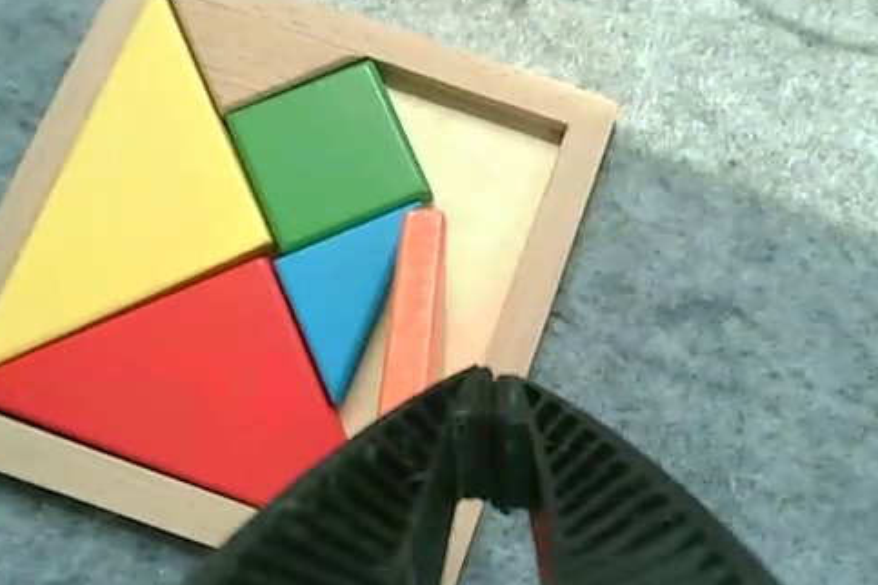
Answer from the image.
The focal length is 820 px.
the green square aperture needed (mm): 35
